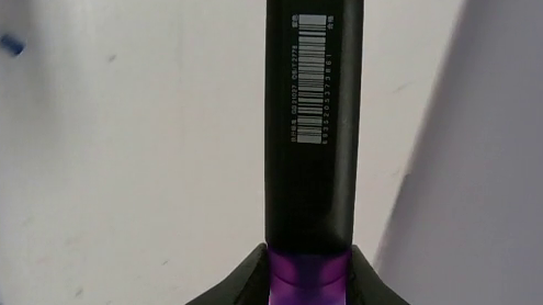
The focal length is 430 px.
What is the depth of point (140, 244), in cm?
33.4
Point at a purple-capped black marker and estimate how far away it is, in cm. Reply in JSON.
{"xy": [315, 22], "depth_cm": 10.9}
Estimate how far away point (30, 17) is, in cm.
20.5
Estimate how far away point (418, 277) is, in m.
0.673
